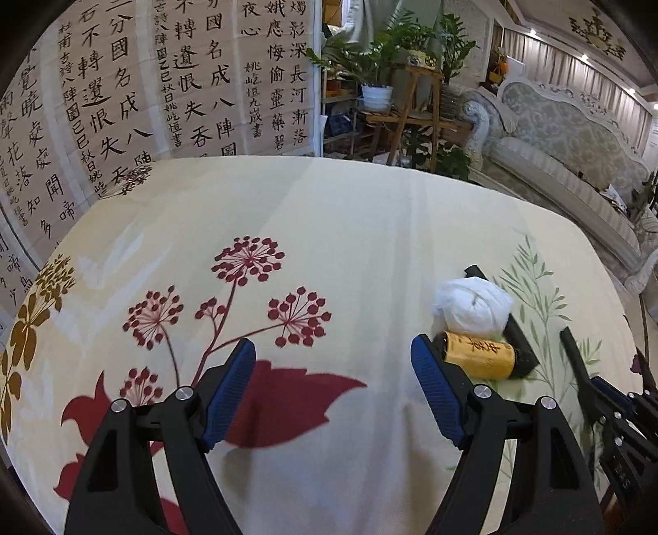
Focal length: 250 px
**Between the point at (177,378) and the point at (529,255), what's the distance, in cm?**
32.1 centimetres

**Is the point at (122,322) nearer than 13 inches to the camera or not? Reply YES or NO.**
YES

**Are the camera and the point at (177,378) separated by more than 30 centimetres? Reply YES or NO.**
NO

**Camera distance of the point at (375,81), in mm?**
About 941 millimetres.

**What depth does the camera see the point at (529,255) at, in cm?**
That's 20.4 centimetres.

